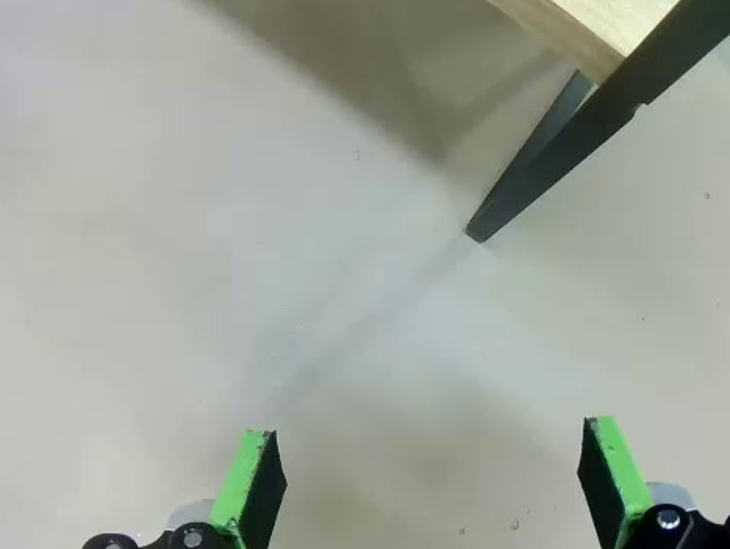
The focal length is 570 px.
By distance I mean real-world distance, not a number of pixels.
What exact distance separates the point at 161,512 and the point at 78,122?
200 millimetres

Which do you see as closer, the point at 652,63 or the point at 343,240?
the point at 652,63

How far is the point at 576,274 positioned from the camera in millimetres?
265

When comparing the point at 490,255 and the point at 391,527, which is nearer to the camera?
the point at 391,527

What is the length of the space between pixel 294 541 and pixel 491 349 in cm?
13.0

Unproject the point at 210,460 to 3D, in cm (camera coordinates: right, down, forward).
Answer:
(-7.2, 8.5, 24.4)

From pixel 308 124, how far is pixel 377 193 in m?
0.049

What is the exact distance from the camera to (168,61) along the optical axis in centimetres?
27.1

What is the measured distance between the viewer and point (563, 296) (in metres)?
0.263

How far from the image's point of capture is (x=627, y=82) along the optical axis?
0.110 metres

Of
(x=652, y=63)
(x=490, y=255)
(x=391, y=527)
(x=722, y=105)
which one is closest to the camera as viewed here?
(x=652, y=63)

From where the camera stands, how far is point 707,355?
263 millimetres

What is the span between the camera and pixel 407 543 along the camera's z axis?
9.56 inches

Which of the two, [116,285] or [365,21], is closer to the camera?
[116,285]

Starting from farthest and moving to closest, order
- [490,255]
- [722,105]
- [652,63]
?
[722,105]
[490,255]
[652,63]

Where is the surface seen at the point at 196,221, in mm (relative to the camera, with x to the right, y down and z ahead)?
(-81, -25, 260)

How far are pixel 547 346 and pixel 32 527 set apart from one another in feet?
0.914

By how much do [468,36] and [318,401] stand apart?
203 millimetres

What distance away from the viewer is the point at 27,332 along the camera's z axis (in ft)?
0.811

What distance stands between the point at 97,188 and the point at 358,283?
0.460 ft

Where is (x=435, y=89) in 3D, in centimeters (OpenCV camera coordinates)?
(3.5, -9.5, 27.6)

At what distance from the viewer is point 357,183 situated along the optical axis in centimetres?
26.6

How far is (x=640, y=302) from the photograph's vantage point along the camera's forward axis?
0.265m
